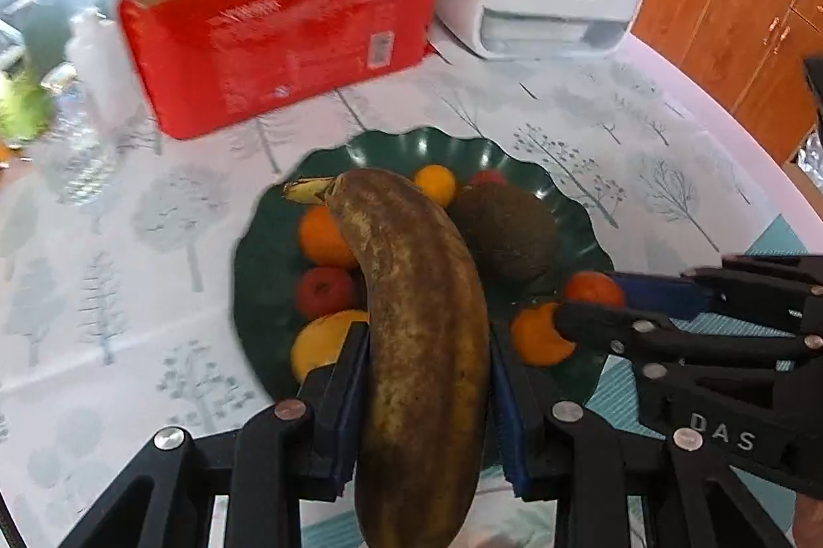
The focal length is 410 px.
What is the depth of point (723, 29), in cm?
124.6
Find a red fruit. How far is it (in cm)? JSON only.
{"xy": [326, 289], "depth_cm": 21.9}
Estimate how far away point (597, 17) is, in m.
0.399
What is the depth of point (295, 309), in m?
0.228
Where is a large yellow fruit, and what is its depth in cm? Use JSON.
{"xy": [319, 343], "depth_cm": 18.2}
